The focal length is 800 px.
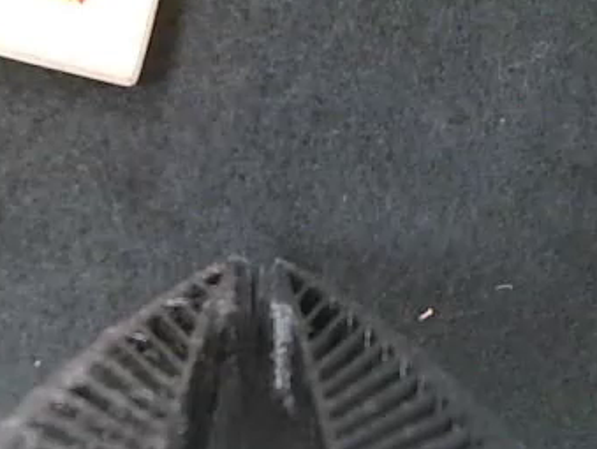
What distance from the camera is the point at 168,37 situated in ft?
0.453

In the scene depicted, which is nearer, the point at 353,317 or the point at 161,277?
the point at 353,317

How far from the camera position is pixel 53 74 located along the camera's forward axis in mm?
136

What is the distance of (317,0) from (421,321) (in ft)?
0.198

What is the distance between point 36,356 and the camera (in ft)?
0.449

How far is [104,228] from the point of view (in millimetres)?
138

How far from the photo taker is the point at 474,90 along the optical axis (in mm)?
145

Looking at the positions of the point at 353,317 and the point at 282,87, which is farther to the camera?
the point at 282,87

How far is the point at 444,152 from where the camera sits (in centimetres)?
14.4

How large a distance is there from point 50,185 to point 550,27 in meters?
0.094

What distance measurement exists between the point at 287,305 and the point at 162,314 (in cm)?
1.8

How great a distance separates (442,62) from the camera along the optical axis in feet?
0.472

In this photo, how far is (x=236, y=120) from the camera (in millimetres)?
140

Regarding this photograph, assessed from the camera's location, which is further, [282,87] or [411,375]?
[282,87]

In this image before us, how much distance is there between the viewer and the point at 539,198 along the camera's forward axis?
14.6 centimetres

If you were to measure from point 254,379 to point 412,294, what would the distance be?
3.2cm

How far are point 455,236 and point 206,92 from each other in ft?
0.169

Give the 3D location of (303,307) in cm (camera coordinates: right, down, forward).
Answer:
(0.1, 1.3, 12.3)

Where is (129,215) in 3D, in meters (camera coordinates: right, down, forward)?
(-0.029, -0.002, 0.138)

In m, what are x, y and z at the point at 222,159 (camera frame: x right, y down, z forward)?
(-0.013, -0.011, 0.140)

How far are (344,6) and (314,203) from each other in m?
0.036
